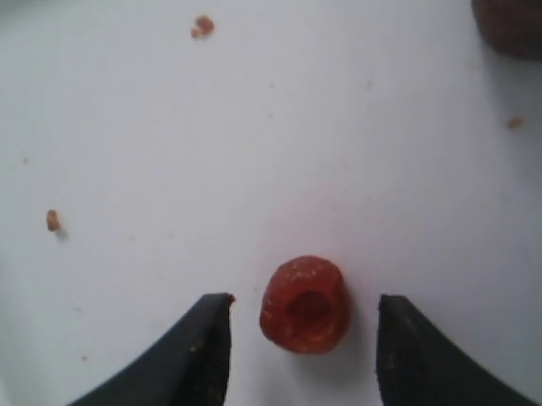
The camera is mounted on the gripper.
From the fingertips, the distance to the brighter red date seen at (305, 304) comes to 6 mm.
